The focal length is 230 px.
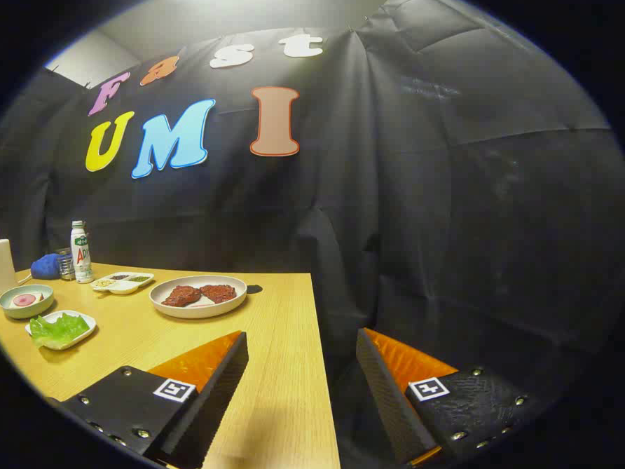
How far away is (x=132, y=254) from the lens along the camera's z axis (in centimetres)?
64.5

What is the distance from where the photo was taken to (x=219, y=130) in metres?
0.62

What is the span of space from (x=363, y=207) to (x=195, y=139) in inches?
23.12

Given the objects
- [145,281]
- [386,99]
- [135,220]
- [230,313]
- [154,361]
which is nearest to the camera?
[154,361]

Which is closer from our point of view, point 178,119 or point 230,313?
point 230,313

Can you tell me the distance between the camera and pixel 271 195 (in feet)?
2.12

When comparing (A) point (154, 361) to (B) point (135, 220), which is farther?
(B) point (135, 220)

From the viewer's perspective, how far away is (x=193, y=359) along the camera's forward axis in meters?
0.08

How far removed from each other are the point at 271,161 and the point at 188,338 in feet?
1.83

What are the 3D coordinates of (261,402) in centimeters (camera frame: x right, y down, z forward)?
(-4.2, 16.1, 13.9)

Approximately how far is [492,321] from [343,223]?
0.57m

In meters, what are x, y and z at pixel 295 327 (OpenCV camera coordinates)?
(-0.024, 0.150, 0.298)

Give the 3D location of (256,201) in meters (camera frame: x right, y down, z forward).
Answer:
(-0.160, -0.110, 0.645)

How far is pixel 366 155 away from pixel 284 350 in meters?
0.58

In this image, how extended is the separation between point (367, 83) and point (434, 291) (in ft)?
2.38

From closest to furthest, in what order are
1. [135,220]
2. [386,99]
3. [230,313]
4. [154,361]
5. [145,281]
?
[154,361]
[230,313]
[145,281]
[386,99]
[135,220]

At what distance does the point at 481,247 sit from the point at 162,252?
0.98m

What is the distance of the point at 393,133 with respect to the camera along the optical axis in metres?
0.57

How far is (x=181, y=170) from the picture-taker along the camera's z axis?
63.6 cm

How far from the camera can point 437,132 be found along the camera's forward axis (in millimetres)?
554

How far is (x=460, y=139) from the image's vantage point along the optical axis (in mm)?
539

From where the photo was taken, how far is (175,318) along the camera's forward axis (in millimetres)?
291

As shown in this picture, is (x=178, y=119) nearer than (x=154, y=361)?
No
